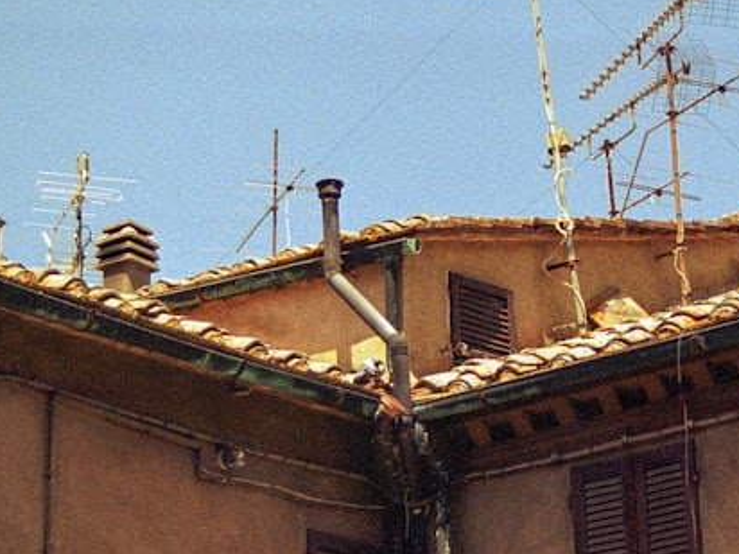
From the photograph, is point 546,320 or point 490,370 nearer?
point 490,370

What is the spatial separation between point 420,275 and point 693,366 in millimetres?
3683

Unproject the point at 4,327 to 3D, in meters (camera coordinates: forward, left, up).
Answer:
(15.00, 2.23, -0.31)

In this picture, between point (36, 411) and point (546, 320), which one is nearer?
point (36, 411)

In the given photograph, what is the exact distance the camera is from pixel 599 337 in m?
16.7

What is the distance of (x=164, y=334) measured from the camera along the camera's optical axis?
1549 centimetres

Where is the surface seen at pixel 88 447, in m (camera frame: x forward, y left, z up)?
(15.37, 1.75, -1.06)

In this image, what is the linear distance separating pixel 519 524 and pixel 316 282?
10.8ft

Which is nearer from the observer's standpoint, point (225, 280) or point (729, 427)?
point (729, 427)

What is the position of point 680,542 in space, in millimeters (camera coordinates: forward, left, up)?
(16155, -2048, -1746)

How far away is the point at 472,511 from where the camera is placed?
17.2 meters

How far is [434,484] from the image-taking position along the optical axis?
17.2 m

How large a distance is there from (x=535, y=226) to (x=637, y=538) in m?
4.76

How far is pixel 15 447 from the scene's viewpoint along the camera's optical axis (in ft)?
48.7

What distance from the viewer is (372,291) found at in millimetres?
19168

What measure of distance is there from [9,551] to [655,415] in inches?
177

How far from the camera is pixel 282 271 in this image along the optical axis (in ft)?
63.3

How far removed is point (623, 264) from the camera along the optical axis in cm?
2182

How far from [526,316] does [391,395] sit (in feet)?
11.1

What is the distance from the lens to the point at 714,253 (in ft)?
75.5

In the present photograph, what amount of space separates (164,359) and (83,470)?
1006mm
